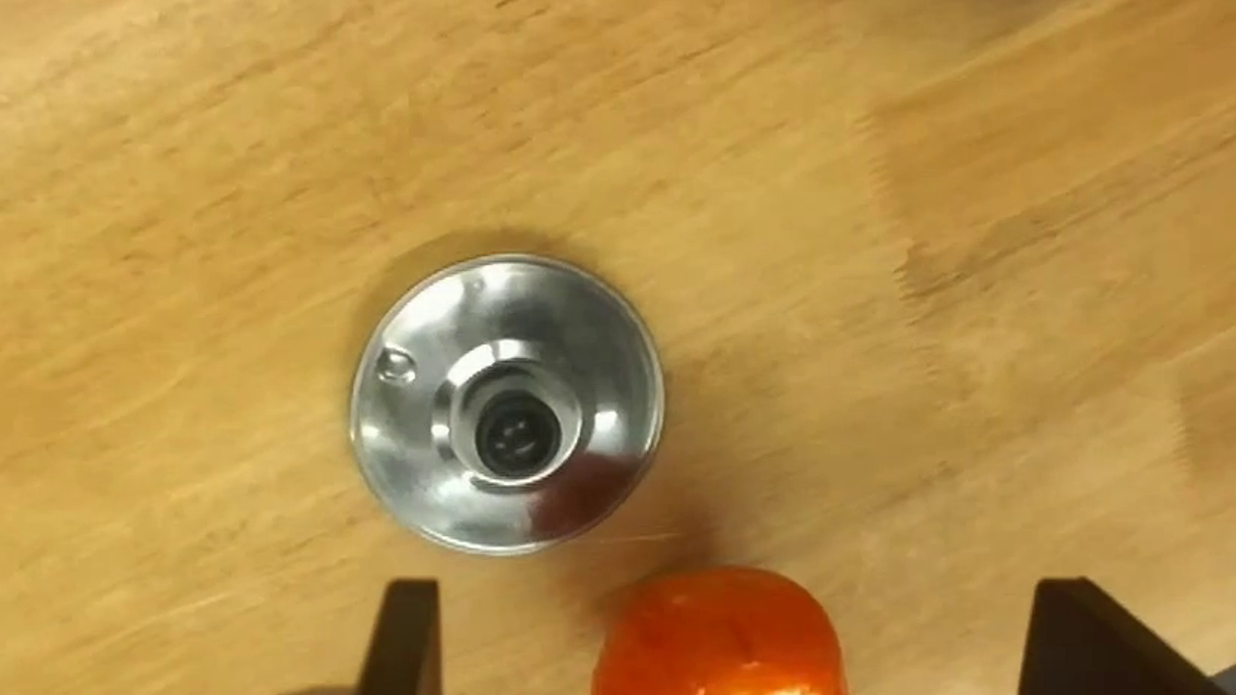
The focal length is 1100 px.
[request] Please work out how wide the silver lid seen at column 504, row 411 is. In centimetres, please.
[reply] 9.2 centimetres
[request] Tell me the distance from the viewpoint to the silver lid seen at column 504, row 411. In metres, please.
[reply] 0.303 metres
